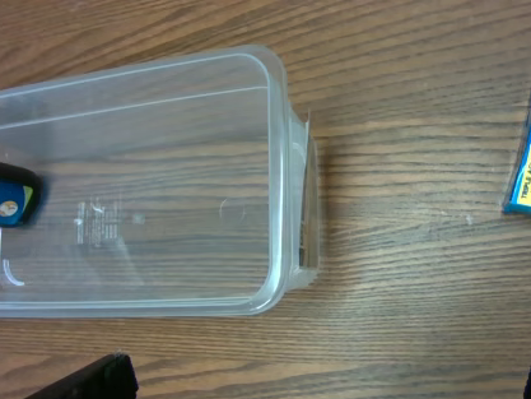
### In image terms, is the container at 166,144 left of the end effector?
Yes.

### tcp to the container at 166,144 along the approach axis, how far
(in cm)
25.4 centimetres.

